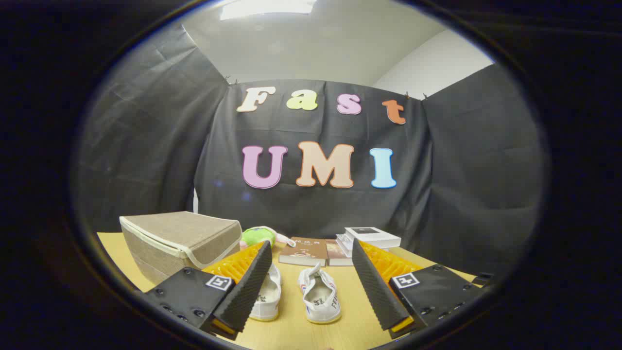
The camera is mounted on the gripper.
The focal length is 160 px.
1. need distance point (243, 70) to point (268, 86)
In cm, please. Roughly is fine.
The 3D distance between point (243, 70) and point (268, 86) comes to 38 centimeters.
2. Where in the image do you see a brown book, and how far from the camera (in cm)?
(304, 251), 56 centimeters
